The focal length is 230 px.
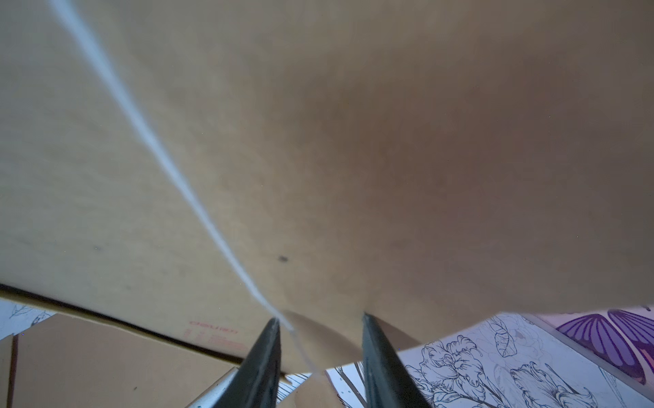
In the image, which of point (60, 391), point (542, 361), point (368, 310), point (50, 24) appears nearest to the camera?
point (50, 24)

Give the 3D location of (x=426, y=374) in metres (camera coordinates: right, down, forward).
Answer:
(0.144, 0.224, 0.314)

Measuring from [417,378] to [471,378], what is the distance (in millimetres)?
75

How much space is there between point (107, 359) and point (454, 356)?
18.77 inches

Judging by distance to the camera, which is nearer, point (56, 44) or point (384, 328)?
point (56, 44)

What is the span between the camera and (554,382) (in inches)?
12.37

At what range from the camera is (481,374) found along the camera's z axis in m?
0.318

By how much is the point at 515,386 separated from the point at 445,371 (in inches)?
3.61

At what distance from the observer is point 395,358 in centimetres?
7.1

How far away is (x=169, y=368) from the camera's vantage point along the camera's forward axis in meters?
0.293

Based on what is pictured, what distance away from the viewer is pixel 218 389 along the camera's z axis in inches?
11.43

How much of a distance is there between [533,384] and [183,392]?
0.454m

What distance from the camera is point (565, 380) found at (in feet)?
1.039

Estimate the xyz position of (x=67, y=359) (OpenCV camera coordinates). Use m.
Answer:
(-0.335, 0.198, 0.303)

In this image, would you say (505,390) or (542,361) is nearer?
(505,390)

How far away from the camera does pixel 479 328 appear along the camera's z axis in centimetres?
36.5

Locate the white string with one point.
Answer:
[170, 165]

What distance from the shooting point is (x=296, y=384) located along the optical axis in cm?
29.6
